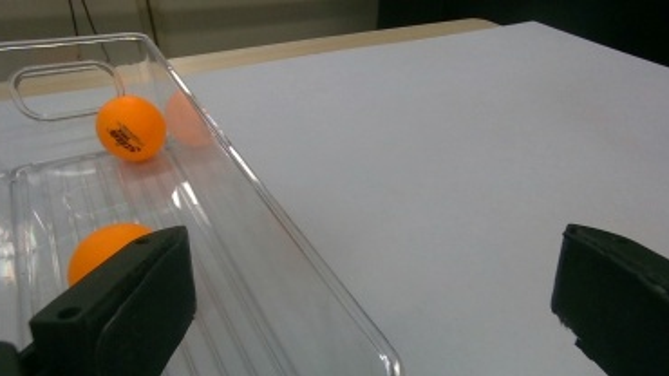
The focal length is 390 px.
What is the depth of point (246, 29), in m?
1.480
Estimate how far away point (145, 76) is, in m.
0.251
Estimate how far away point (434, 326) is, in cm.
18.6
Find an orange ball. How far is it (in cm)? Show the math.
Location: (129, 118)
Endpoints: (131, 96), (131, 159)
Size in pixels = 159 − 96 = 63 px
Physical size ≈ 3.8 cm
Depth = focal length × physical size / size in pixels = 390 × 3.8 / 63 = 23.5 cm
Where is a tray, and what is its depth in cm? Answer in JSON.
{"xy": [282, 366], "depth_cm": 16.5}
